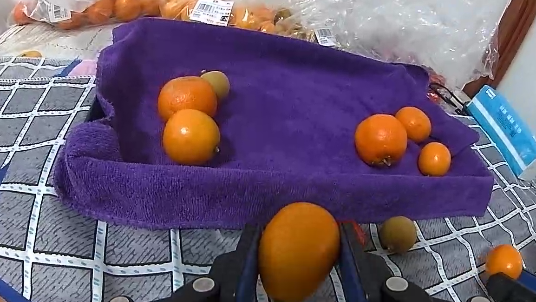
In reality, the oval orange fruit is 4.1 cm wide.
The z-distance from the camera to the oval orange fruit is 9.9 cm.
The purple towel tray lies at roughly 14.4 cm from the camera.
